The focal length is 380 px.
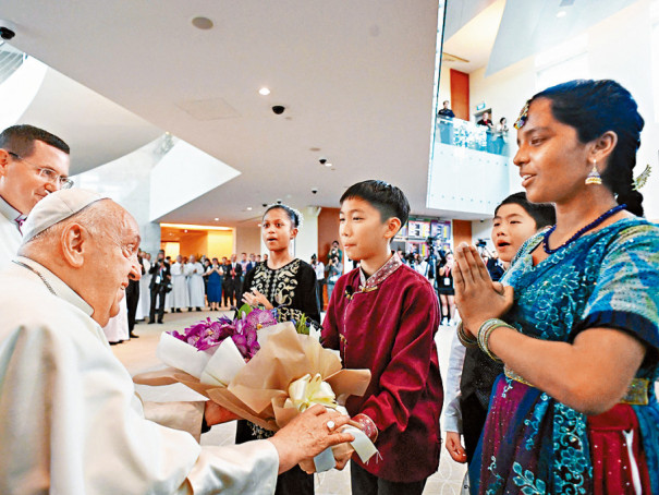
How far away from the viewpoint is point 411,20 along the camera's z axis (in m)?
3.35

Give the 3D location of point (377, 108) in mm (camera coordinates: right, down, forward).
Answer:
(648, -1890, 5257)

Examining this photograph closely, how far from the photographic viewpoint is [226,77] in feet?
14.3

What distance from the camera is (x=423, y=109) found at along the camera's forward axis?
17.3 ft

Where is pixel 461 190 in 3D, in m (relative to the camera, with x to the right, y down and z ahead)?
(4.31, -1.88, 12.76)

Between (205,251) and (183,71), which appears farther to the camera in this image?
(205,251)

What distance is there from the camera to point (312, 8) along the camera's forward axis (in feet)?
10.3

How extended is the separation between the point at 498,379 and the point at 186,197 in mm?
11353

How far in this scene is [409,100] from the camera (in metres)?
5.01

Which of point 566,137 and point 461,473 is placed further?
point 461,473

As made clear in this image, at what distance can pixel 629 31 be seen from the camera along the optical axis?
10.4 metres

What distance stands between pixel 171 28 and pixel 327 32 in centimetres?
138

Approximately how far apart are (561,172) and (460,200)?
1272 cm

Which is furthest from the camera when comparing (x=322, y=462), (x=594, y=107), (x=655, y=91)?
(x=655, y=91)

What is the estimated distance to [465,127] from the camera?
12.3 meters

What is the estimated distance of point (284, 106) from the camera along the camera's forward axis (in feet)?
17.0

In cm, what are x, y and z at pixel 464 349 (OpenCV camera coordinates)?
(58, 44, 166)

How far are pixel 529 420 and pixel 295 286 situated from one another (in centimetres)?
168

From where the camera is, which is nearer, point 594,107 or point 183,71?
point 594,107

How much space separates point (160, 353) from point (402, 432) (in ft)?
2.63

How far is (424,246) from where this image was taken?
15.2m

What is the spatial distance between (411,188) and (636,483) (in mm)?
9984

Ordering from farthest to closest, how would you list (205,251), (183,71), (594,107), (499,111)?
(205,251) > (499,111) > (183,71) > (594,107)
